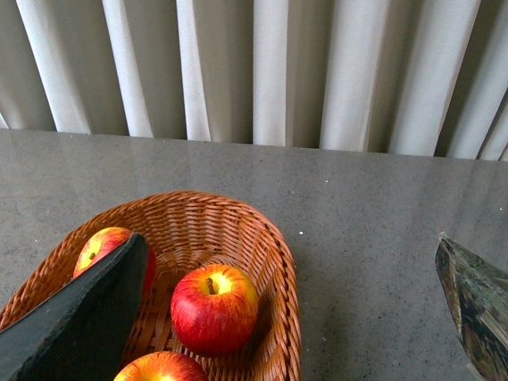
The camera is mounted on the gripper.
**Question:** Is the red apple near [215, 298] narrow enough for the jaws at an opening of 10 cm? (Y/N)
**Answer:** Y.

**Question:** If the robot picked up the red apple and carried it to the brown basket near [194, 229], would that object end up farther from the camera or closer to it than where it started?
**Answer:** farther

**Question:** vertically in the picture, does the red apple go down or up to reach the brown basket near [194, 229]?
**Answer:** up

